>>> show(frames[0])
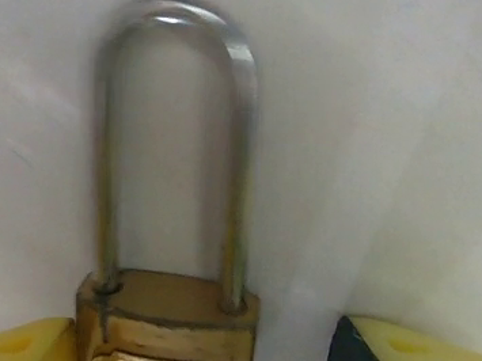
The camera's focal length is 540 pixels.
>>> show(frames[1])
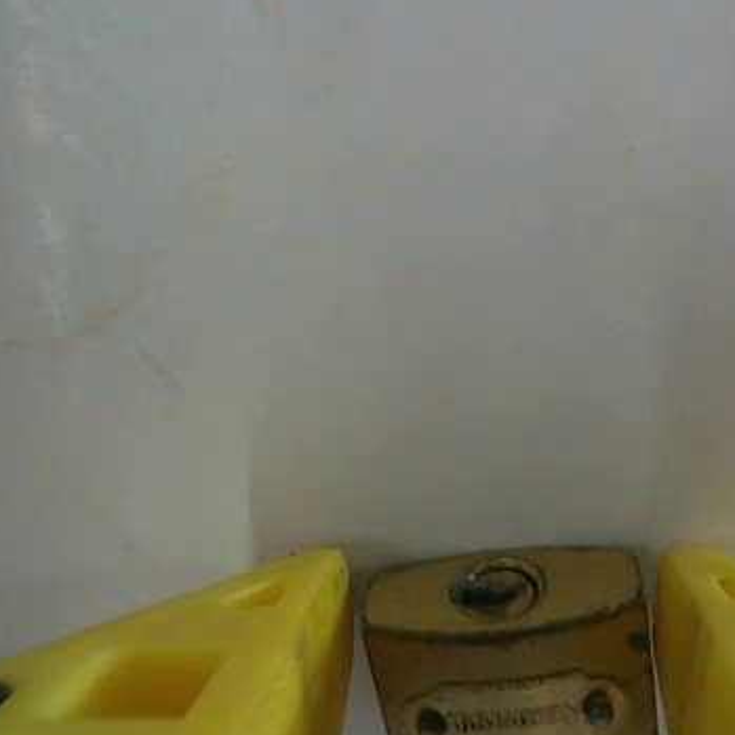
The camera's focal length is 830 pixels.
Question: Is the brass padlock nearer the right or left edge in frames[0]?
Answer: Left.

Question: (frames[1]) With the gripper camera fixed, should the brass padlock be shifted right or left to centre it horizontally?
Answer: Left.

